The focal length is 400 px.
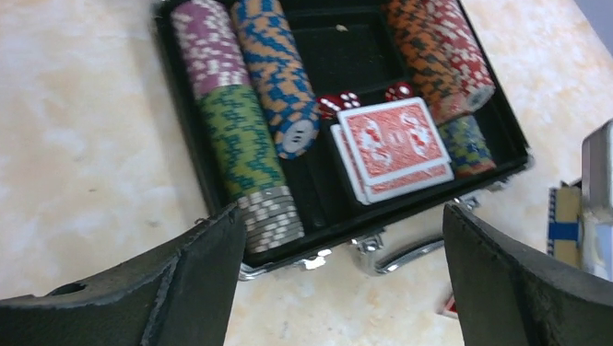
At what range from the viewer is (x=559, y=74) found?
472 millimetres

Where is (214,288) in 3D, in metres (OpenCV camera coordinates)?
(-0.026, 0.033, 0.117)

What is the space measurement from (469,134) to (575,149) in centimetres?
21.2

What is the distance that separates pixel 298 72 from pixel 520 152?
231mm

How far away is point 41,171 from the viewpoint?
26.3 cm

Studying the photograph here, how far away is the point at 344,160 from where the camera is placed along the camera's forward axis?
30.2 centimetres

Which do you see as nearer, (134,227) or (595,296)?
(595,296)

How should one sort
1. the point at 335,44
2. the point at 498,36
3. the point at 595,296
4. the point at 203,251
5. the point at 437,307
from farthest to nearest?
the point at 498,36 > the point at 335,44 > the point at 437,307 > the point at 203,251 > the point at 595,296

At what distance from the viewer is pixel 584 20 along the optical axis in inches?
20.91

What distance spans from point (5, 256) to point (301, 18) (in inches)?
10.38

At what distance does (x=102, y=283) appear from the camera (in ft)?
0.266

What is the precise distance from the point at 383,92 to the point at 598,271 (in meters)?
0.218

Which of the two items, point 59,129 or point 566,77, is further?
point 566,77

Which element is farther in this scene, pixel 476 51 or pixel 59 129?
pixel 476 51

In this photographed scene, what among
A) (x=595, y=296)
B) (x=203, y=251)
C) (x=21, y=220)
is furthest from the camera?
(x=21, y=220)

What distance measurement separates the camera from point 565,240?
0.261 metres

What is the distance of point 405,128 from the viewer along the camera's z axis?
0.329 metres

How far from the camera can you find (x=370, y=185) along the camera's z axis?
0.981 ft

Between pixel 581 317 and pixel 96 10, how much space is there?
1.134ft

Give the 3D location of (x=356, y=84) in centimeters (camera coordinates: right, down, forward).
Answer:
(4.5, -8.0, 35.2)

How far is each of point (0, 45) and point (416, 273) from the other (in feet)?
1.117

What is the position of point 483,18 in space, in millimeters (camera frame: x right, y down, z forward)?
(212, -185, 453)

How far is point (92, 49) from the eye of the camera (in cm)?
29.5
